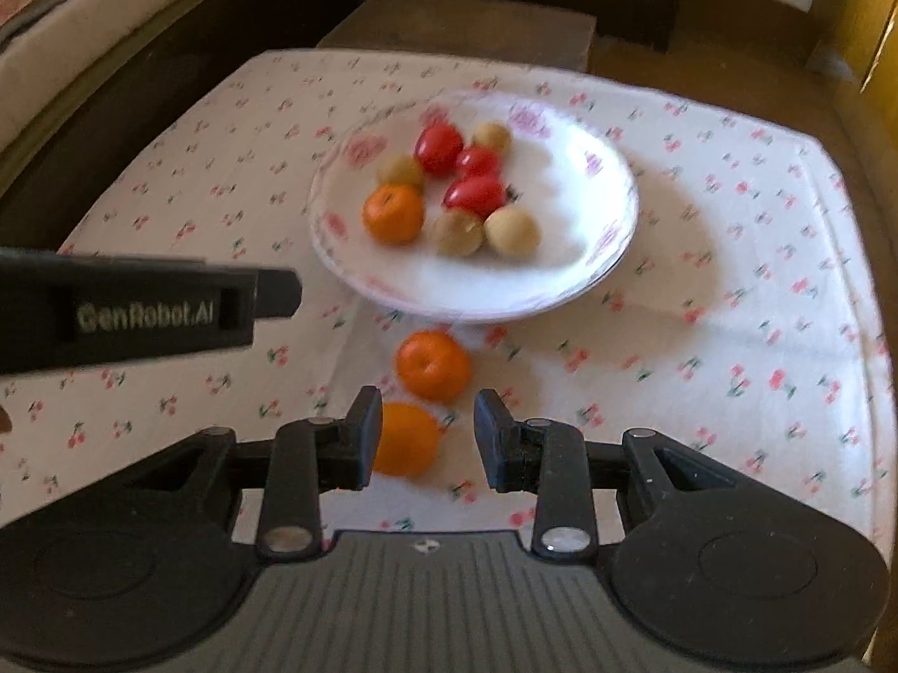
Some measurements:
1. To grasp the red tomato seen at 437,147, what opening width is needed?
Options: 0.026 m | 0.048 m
0.026 m
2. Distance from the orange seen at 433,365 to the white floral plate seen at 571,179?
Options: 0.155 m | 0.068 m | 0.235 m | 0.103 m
0.155 m
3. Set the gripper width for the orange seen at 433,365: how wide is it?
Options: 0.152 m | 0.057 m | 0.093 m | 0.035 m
0.035 m
